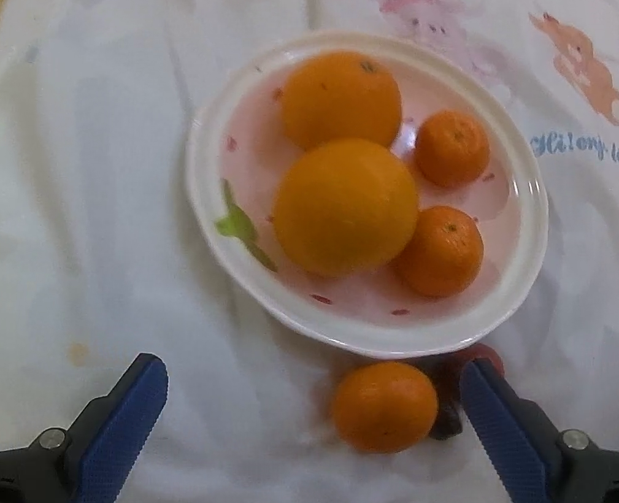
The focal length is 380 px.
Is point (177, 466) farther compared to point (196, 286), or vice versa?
point (196, 286)

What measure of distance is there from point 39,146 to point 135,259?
0.08m

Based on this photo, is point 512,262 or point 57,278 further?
point 512,262

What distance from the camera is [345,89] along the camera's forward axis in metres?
0.16

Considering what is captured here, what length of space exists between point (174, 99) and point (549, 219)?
0.24 metres

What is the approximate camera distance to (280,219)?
154 mm

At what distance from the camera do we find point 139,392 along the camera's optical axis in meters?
0.09

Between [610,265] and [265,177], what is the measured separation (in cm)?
23.0

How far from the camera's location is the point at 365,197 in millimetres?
142

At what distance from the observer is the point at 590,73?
0.26 metres

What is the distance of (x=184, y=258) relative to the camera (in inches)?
6.51

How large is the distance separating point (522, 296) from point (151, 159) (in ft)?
0.65

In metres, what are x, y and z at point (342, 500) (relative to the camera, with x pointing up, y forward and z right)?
(-0.110, 0.141, 0.014)

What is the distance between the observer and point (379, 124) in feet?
0.56

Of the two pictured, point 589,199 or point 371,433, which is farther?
point 589,199

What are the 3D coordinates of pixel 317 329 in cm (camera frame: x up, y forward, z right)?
(-3.1, 14.8, 0.3)

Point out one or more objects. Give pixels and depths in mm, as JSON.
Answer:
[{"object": "white plate", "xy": [213, 205], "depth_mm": 163}, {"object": "cartoon-printed cloth", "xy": [127, 107], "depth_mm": 180}]

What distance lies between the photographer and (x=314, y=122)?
6.65 inches
